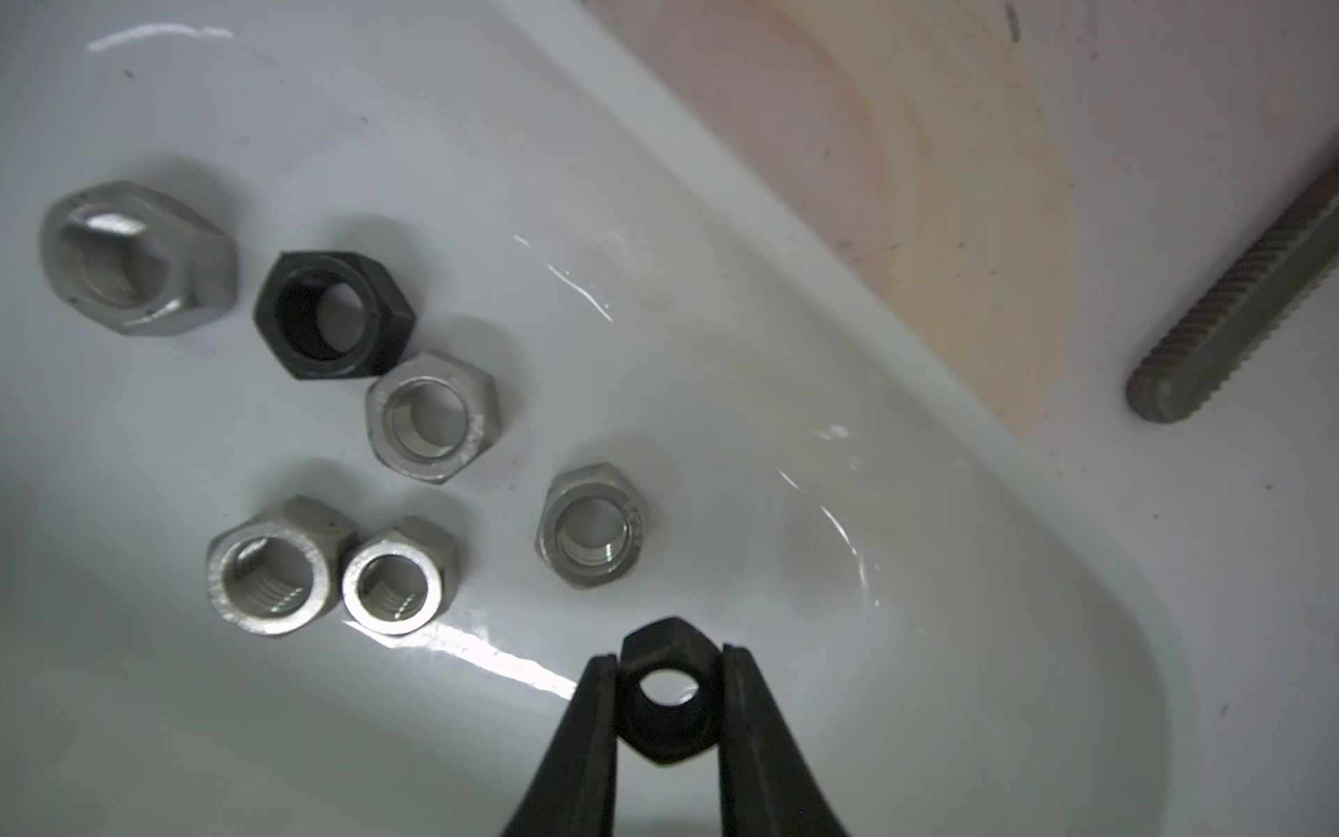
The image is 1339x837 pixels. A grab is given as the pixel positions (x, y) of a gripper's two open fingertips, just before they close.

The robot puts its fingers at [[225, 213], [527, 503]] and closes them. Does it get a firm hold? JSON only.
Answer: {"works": false, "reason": "blocked"}

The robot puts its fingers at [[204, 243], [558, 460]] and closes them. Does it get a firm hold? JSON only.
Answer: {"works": false, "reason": "blocked"}

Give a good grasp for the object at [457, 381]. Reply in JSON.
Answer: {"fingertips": [[257, 220], [500, 499]]}

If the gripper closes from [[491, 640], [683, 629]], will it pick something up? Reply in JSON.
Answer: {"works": false, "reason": "misses"}

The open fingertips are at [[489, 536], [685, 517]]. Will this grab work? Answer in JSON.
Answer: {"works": true}

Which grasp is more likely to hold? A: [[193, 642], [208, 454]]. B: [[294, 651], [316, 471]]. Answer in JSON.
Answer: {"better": "B", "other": "slips"}

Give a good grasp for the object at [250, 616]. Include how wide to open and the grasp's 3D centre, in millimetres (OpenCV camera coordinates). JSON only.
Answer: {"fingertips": [[163, 526], [510, 621]], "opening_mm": 75, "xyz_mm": [-72, 35, 107]}

